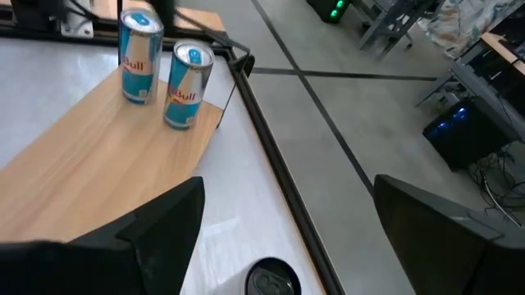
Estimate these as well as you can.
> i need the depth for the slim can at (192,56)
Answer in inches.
13.4 in
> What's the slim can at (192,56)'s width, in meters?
0.049 m
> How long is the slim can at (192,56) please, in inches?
5.4 in
